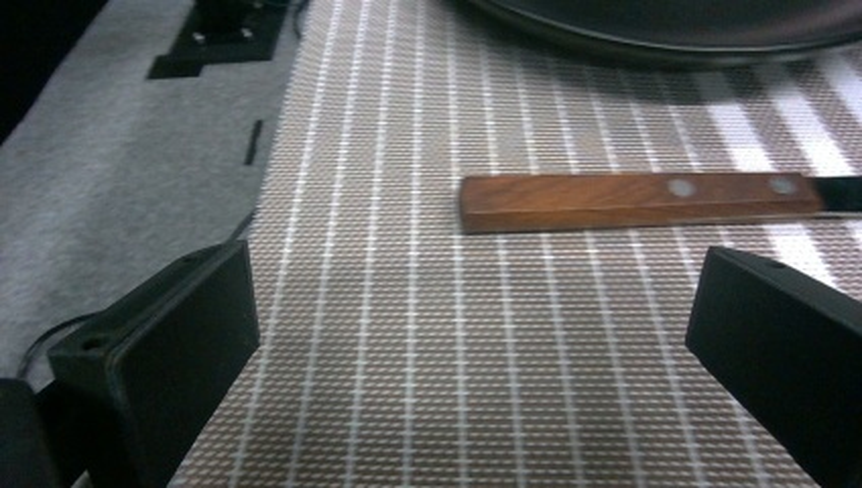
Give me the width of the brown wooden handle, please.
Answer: 0.014 meters
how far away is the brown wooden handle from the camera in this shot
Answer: 0.128 meters
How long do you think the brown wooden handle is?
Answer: 0.100 meters
